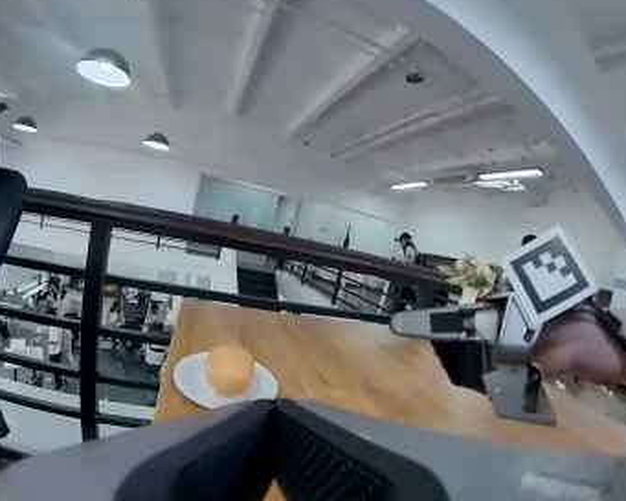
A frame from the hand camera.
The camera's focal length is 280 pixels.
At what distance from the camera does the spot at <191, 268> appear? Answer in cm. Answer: 563.9 centimeters
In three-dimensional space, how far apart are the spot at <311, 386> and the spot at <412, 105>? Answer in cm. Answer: 487.4 centimeters
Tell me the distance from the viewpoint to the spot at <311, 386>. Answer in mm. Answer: 450 millimeters
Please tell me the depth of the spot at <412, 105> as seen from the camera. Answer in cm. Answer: 423.7 centimeters
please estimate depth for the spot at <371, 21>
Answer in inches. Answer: 106.6 inches
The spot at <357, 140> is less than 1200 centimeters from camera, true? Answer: yes
